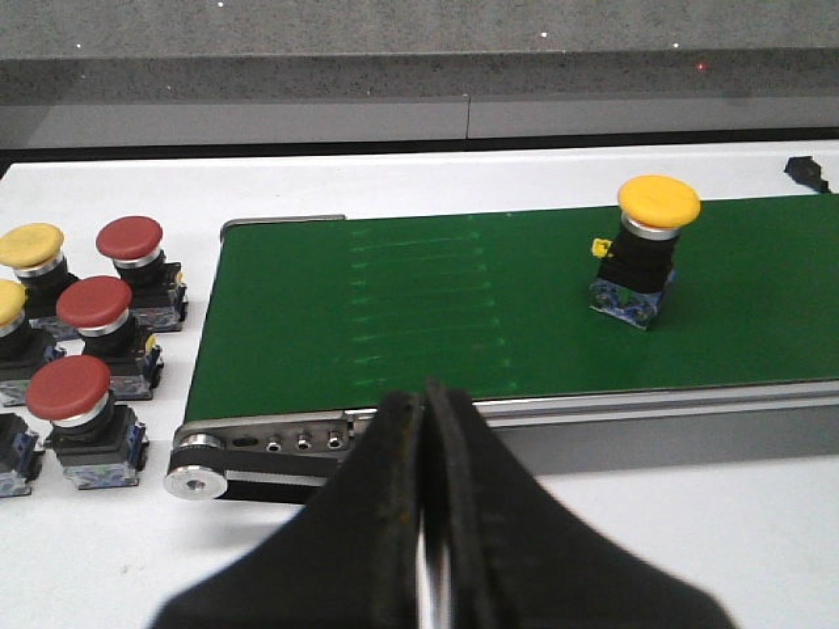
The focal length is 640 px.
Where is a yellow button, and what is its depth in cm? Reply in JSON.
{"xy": [662, 202], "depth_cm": 30.9}
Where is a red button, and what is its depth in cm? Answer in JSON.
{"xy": [68, 385], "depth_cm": 31.2}
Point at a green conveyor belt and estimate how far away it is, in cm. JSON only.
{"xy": [333, 313], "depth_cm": 35.6}
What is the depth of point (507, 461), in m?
0.089
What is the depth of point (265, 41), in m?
0.542
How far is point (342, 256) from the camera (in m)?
0.390
